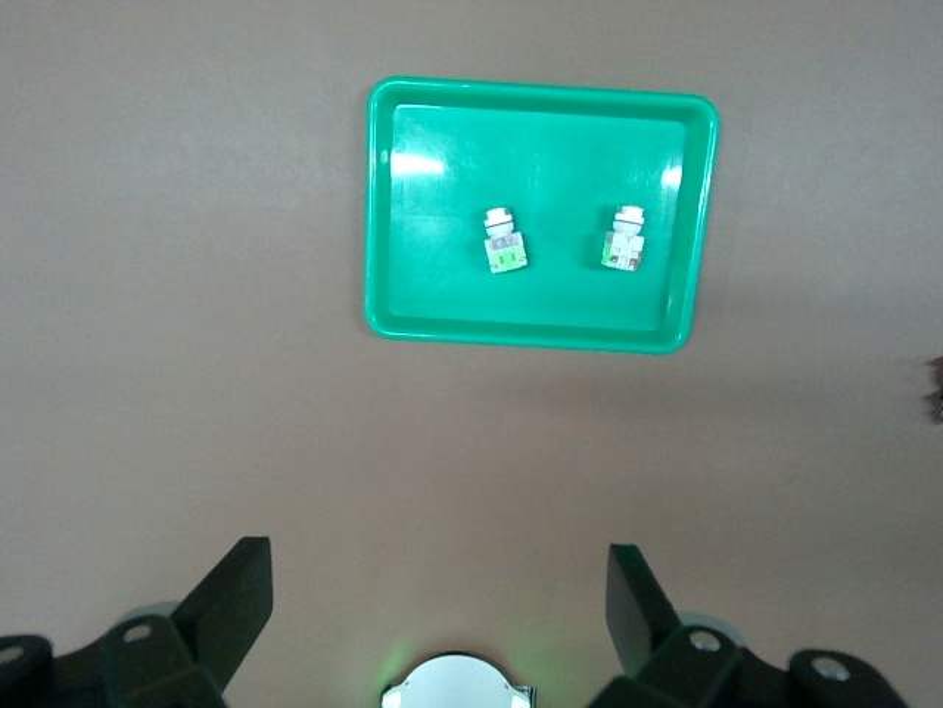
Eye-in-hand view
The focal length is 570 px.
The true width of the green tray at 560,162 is 33.7 centimetres.
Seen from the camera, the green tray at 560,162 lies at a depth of 57.5 centimetres.
